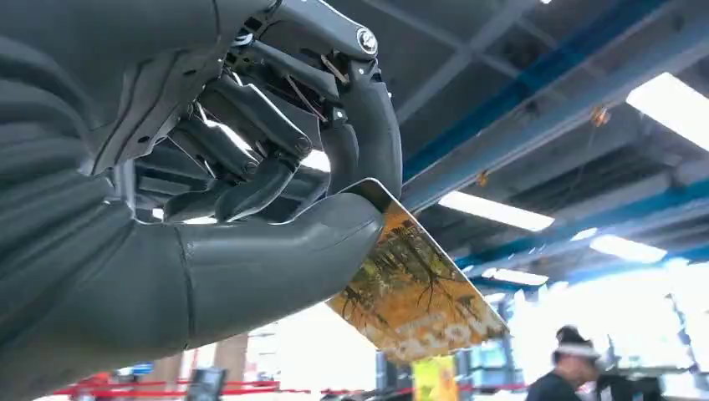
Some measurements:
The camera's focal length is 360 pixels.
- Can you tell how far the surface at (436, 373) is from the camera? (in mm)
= 486
